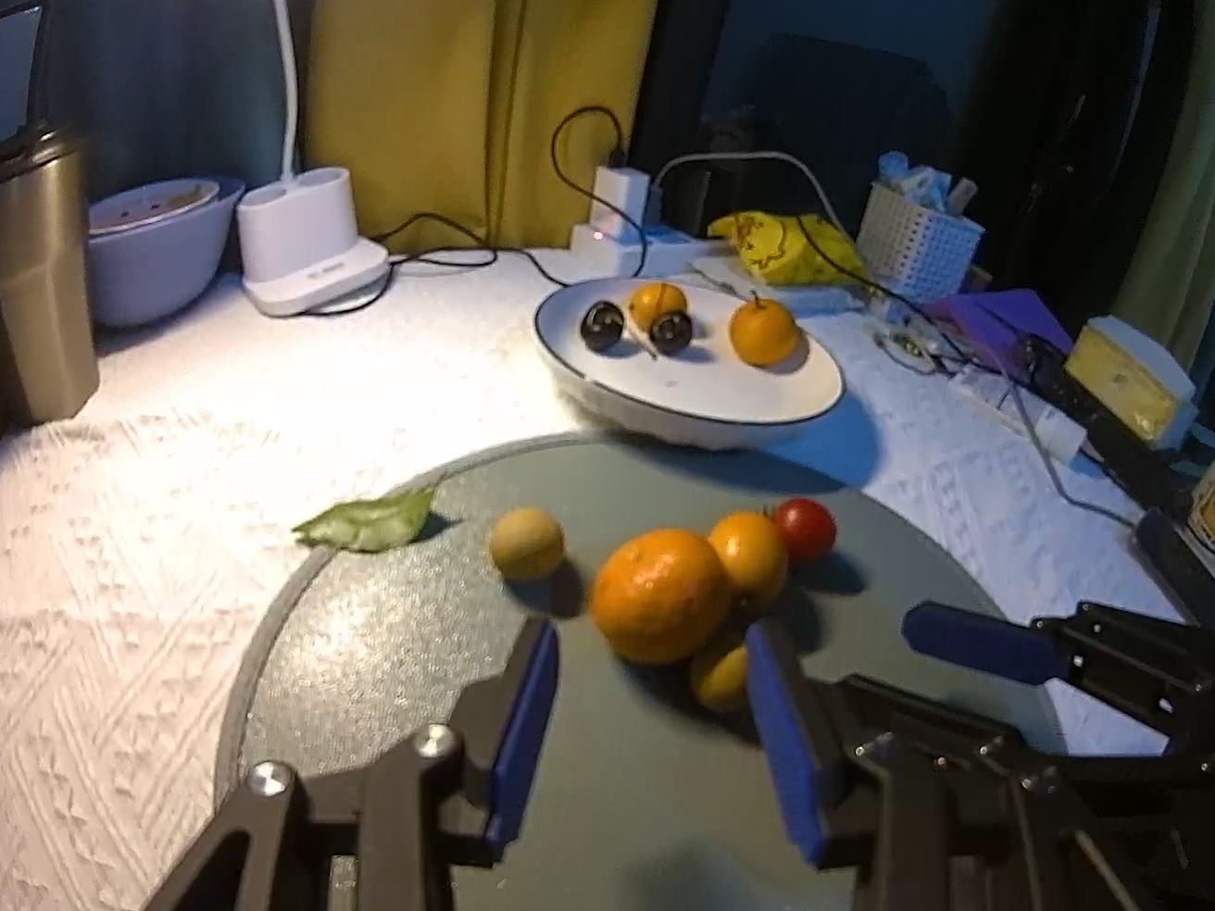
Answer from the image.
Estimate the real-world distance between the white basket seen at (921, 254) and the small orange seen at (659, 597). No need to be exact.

48 cm

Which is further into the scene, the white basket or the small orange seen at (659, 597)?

The white basket

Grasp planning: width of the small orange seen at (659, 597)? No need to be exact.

4 cm

